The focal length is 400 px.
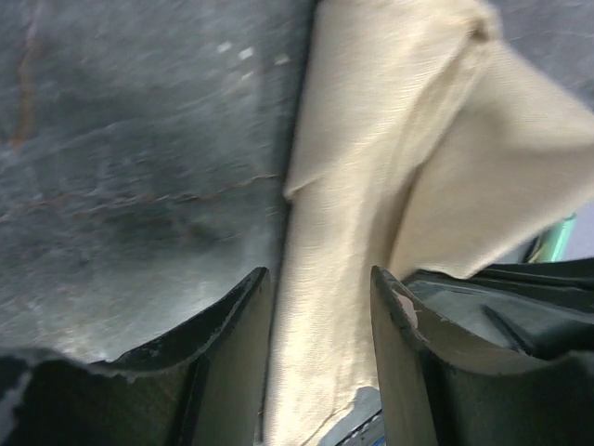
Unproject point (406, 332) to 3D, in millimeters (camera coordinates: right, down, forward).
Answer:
(24, 23, 84)

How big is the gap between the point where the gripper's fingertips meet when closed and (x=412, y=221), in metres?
0.059

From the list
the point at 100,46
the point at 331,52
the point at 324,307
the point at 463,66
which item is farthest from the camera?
the point at 324,307

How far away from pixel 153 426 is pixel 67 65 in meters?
0.078

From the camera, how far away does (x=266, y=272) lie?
139 millimetres

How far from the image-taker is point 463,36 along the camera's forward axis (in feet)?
0.463

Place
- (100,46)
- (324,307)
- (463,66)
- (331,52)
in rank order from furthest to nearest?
1. (324,307)
2. (463,66)
3. (331,52)
4. (100,46)

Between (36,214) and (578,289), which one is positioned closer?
(36,214)

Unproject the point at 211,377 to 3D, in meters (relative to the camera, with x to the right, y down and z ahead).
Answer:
(-0.014, 0.025, 0.065)

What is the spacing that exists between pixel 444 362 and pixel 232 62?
9.6 centimetres

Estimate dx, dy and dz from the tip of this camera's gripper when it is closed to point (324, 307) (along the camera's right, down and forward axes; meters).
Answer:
(0.005, 0.020, 0.036)

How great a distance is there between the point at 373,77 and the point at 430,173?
0.063 m

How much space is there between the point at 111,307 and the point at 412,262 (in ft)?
0.397

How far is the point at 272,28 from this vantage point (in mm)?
119

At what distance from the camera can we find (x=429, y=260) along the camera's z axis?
0.565 feet

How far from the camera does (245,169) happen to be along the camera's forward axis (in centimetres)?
13.7

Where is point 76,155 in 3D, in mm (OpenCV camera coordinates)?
(-53, -16, 100)

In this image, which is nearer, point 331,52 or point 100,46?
point 100,46

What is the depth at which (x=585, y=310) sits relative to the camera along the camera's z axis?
0.488ft

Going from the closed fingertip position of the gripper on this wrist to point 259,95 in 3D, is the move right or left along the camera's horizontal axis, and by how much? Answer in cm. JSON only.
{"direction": "left", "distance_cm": 2.0}

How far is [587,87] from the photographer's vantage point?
1.242ft

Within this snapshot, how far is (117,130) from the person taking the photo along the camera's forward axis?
0.103 metres

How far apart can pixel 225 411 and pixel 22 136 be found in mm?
73

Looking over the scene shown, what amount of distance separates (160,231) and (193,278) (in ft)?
0.083

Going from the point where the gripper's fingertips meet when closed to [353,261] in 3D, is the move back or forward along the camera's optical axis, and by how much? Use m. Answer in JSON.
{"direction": "forward", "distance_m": 0.031}

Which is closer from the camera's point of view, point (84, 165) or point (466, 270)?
point (84, 165)

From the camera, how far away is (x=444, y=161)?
17.5 centimetres
